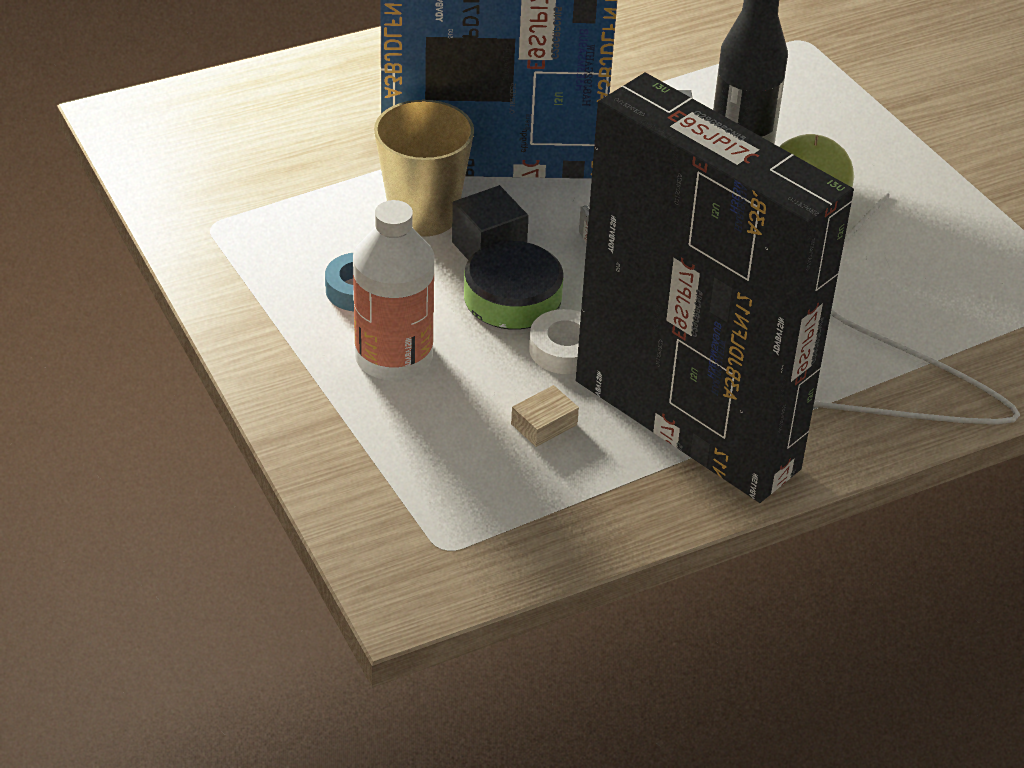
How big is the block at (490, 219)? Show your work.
Physical span ≈ 6.8 cm
Endpoints: (452, 232), (523, 210)
Span in the image = sqrt((523 - 452)^2 + (232 - 210)^2) = 74 px
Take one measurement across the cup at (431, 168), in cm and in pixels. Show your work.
Physical span ≈ 7.6 cm
Endpoints: (379, 158), (464, 175)
Span in the image = sqrt((464 - 379)^2 + (175 - 158)^2) = 87 px
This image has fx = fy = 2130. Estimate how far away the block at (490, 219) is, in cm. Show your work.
Distance = focal length * physical span / span in the image = 2130 * 6.8 / 74 = 195.7 cm
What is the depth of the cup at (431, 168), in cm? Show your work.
Distance = focal length * physical span / span in the image = 2130 * 7.6 / 87 = 186.1 cm
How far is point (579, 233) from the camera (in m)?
1.923
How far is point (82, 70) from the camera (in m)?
3.140
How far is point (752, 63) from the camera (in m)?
1.877
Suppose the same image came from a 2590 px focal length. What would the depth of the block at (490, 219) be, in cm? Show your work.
Distance = focal length * physical span / span in the image = 2590 * 6.8 / 74 = 238.0 cm
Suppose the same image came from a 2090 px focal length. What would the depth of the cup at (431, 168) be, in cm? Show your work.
Distance = focal length * physical span / span in the image = 2090 * 7.6 / 87 = 182.6 cm
